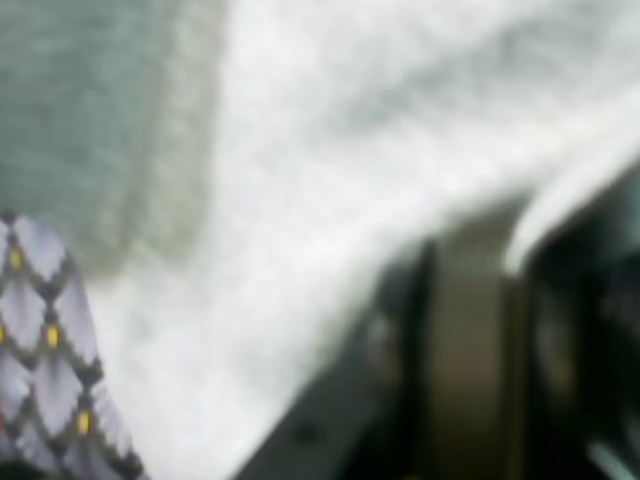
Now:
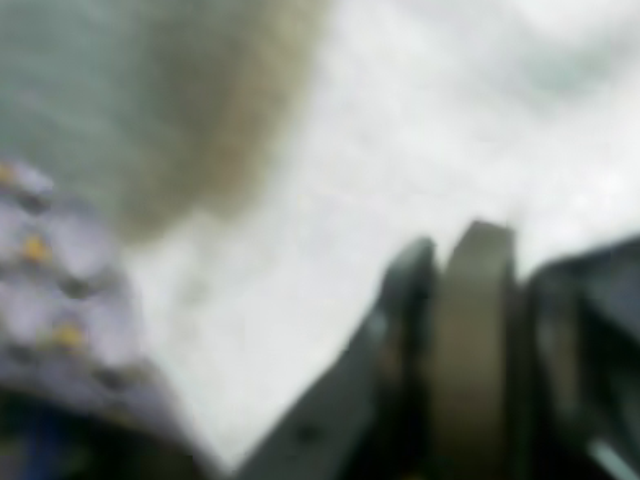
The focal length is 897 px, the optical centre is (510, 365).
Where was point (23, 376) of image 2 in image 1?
[63, 468]
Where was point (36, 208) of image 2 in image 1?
[50, 294]
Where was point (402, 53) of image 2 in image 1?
[308, 63]
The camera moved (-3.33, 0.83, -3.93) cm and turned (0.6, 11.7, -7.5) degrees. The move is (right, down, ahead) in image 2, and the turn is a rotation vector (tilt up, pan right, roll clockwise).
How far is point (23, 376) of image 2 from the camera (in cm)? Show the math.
Same point in image 1: (63, 468)
Lens distortion: small
Without the rotation = (63, 468) rotated by (-0.6, -11.7, 7.5) degrees = (-208, 412)
Shift in x = -208 - 23 = -231 px
Pixels from centre = -208 - 510 = -718 px
Depth = (focal length · move right - pixels from centre · move ahead) / shift = (897 · (-3.33) - (-718) · (-3.93)) / (-231) = (-2987.01 - 2821.74) / (-231) = -5808.75 / (-231) = 25.1 cm
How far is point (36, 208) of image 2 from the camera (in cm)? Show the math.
Same point in image 1: (50, 294)
Lens distortion: small
Without the rotation = (50, 294) rotated by (-0.6, -11.7, 7.5) degrees = (-196, 213)
Shift in x = -196 - 36 = -232 px
Pixels from centre = -196 - 510 = -706 px
Depth = (focal length · move right - pixels from centre · move ahead) / shift = (897 · (-3.33) - (-706) · (-3.93)) / (-232) = (-2987.01 - 2774.58) / (-232) = -5761.59 / (-232) = 24.8 cm
